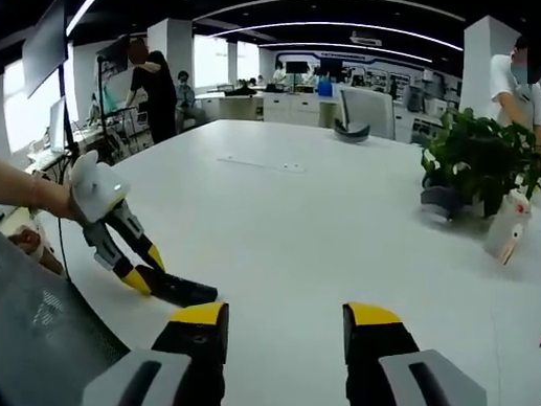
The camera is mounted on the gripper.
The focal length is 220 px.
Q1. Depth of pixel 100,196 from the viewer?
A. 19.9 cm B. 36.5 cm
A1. A.

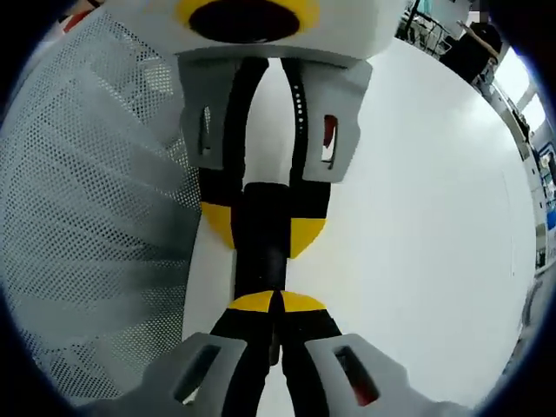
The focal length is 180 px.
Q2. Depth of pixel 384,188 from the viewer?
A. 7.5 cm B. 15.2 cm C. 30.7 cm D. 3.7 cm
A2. B.

